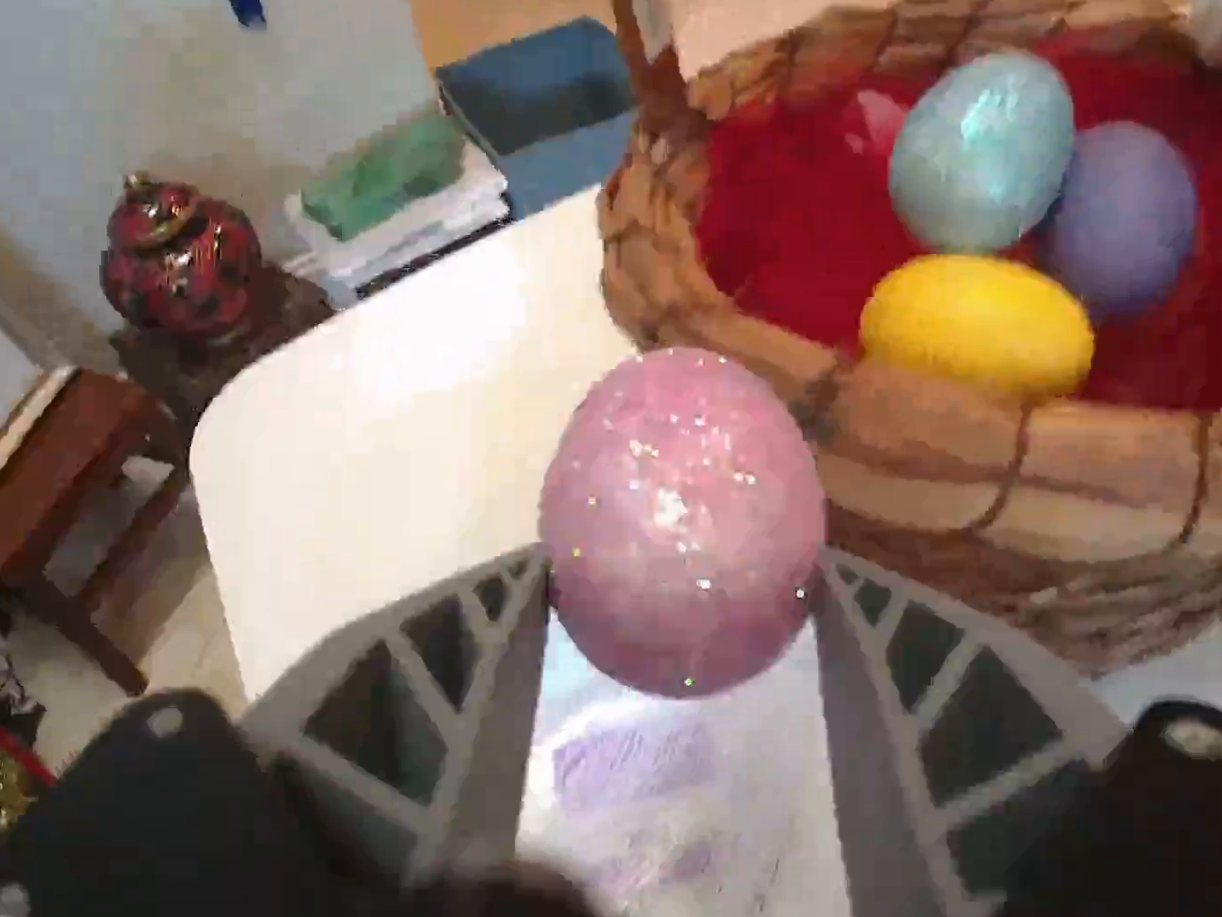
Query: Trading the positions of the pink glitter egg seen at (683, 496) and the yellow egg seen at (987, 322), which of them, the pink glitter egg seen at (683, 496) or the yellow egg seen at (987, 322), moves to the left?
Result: the yellow egg
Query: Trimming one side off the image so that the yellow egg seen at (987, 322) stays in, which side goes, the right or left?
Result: left
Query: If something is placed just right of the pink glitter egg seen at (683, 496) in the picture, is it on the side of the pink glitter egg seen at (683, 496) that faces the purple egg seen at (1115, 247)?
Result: yes
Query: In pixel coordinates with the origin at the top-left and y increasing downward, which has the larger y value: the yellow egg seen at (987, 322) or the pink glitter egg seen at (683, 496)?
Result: the pink glitter egg
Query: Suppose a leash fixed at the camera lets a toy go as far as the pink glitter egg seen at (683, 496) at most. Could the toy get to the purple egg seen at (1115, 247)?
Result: no
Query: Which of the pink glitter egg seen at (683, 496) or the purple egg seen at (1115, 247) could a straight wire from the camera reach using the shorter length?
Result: the pink glitter egg
